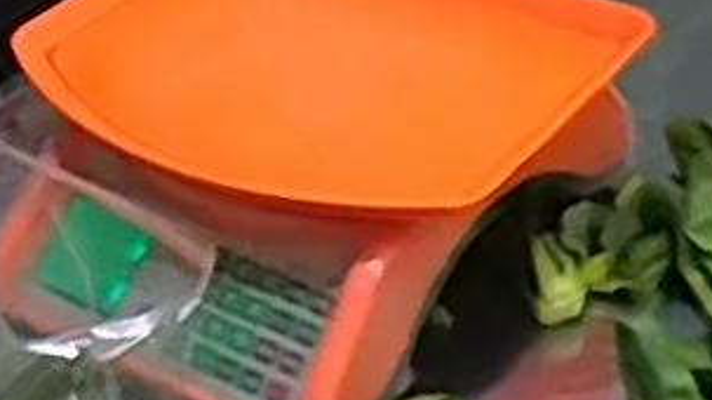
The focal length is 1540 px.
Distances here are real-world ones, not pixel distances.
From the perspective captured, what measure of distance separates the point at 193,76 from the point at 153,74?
22 mm

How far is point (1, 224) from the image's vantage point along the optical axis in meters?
0.872

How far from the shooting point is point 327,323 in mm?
741

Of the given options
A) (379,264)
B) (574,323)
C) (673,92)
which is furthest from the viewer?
(673,92)

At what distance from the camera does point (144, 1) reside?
88.1 cm

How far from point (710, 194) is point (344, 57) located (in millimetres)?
205

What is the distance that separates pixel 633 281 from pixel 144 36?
29.7 cm

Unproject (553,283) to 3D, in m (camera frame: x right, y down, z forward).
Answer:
(0.104, 0.044, 0.812)

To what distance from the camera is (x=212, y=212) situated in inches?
31.06

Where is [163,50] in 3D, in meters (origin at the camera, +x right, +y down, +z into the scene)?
(-0.104, -0.080, 0.844)

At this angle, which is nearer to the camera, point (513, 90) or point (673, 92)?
point (513, 90)

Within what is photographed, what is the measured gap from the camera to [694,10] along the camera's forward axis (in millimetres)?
1074

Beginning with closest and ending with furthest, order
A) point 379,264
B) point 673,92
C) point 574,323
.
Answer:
1. point 379,264
2. point 574,323
3. point 673,92

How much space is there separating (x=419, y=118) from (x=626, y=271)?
0.140 metres

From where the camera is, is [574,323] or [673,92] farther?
[673,92]

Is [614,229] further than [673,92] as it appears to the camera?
No

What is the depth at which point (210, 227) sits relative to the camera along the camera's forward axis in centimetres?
79.0

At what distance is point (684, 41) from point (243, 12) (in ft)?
1.128

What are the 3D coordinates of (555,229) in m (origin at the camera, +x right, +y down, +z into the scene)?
(0.108, 0.016, 0.830)

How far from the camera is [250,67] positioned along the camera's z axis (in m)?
0.823

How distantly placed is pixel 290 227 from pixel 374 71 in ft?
0.326

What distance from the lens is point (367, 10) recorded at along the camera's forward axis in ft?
2.784

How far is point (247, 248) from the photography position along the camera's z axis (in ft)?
2.551
